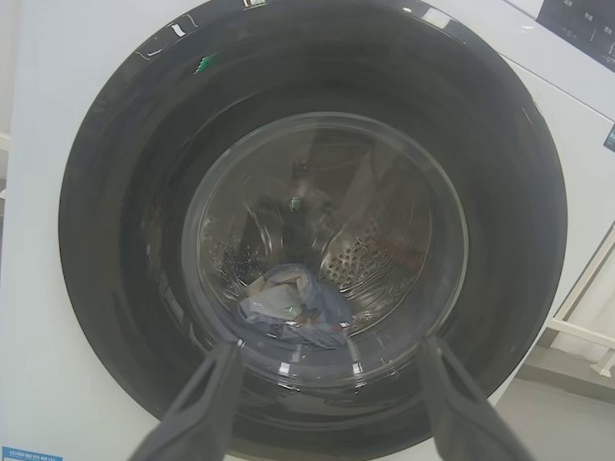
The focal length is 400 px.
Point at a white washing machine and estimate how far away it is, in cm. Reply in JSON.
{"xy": [387, 141], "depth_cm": 36.6}
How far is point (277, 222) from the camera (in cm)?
42.6
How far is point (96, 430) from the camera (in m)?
0.438
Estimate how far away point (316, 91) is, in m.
0.324
